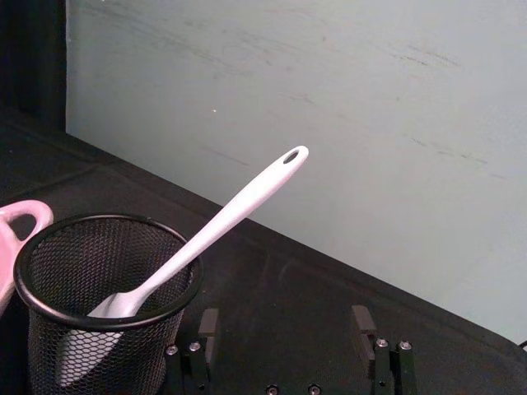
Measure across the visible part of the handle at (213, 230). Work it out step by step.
Physical size ≈ 12.6 cm
Opposite edges: (144, 292), (306, 148)
Apparent size = √((306 - 144)² + (292 - 148)²) = 217 px
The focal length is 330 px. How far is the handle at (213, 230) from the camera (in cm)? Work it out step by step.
Depth = focal length × physical size / apparent size = 330 × 12.6 / 217 = 19.2 cm
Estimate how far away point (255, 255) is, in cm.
38.5
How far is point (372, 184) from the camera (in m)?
0.689
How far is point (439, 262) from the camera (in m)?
0.710
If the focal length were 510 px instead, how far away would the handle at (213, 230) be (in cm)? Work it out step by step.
Depth = focal length × physical size / apparent size = 510 × 12.6 / 217 = 29.6 cm
